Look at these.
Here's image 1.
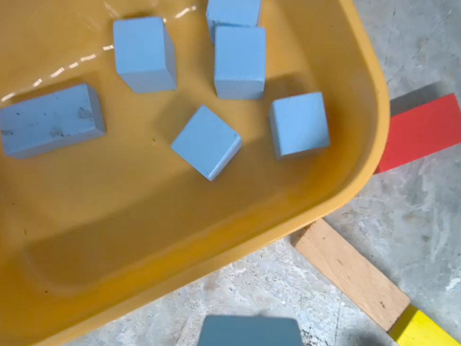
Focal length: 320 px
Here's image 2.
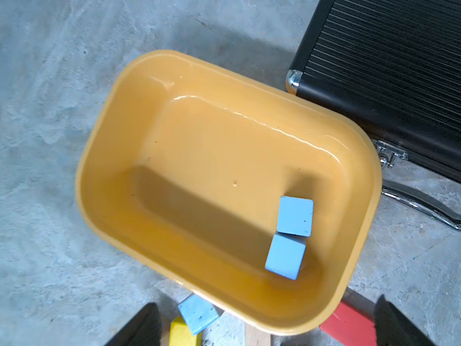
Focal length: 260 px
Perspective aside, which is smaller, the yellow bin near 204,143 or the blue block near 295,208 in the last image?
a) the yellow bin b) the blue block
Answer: b
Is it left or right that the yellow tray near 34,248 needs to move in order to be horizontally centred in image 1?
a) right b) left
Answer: a
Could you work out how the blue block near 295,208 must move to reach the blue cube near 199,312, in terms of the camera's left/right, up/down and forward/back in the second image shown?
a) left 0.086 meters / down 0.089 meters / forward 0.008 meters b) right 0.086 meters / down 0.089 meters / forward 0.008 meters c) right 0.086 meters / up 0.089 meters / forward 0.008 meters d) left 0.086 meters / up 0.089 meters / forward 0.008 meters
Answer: a
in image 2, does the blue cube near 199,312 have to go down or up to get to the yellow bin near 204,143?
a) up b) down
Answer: a
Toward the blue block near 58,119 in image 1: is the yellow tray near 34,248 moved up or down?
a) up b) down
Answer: a
